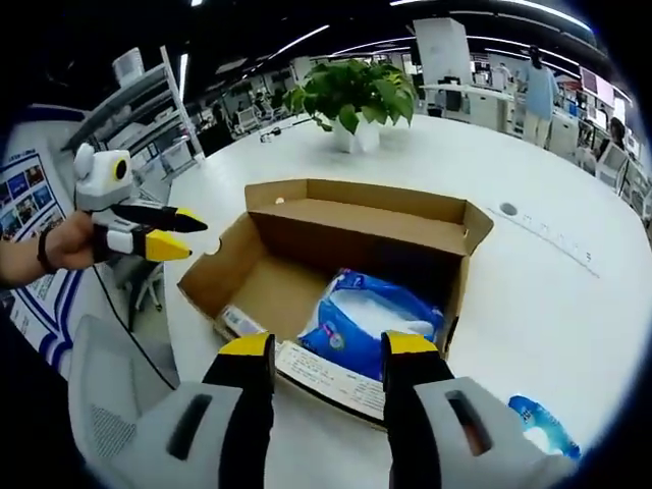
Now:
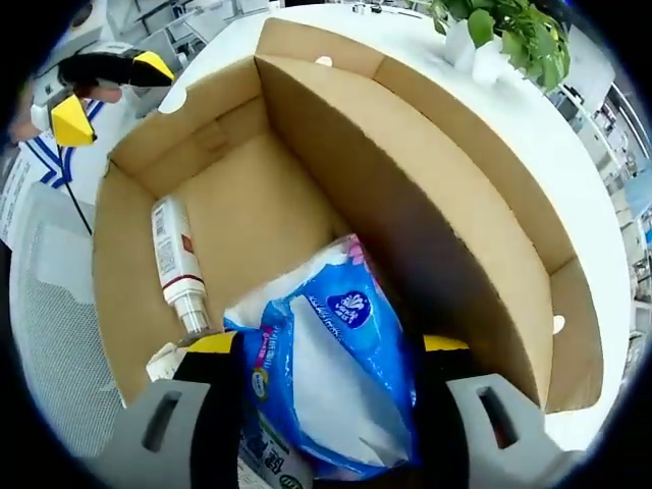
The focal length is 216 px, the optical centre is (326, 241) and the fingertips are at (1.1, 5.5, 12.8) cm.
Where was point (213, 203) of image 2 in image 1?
[258, 299]
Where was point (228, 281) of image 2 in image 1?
[289, 329]
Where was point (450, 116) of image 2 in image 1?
[356, 194]
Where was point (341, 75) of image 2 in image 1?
[293, 204]
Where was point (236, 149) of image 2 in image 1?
[254, 268]
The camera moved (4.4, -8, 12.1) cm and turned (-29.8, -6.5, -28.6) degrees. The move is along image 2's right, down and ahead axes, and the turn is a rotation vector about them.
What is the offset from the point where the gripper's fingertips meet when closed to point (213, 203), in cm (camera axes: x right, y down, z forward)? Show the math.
Match in image 1: (258, 299)
Lens distortion: large, but it has little effect on this depth
With the camera's turn undone = (258, 299) rotated by (29.8, 6.5, 28.6) degrees = (291, 154)
Disparity in x = 291 - 213 = 78 px
Pixels from centre = 291 - 326 = -35 px
Depth = (focal length * move right - pixels from centre * move ahead) / disparity = (216 * 4.4 - (-35) * 12.1) / 78 = (950.4 - (-423.5)) / 78 = 1373.9 / 78 = 17.6 cm
Right of the camera ≈ -10.4 cm
Down from the camera ≈ -3.5 cm
From the fingertips = (right, down, depth) - fingertips = (-10.4, -3.5, 17.6) - (1.1, 5.5, 12.8) = (-11.5, -9.0, 4.8) cm
If I closed now, would that point be between the fingertips? no
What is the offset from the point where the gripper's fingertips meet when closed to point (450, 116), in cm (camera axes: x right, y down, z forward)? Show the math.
Match in image 1: (356, 194)
Lens distortion: too large to triangulate
Depth ≈ 15.6 cm
Right of the camera ≈ 11.9 cm
Down from the camera ≈ -12.0 cm
From the fingertips = (right, down, depth) - fingertips = (11.9, -12.0, 15.6) - (1.1, 5.5, 12.8) = (10.8, -17.5, 2.8) cm
If I closed now, would that point be between the fingertips? no
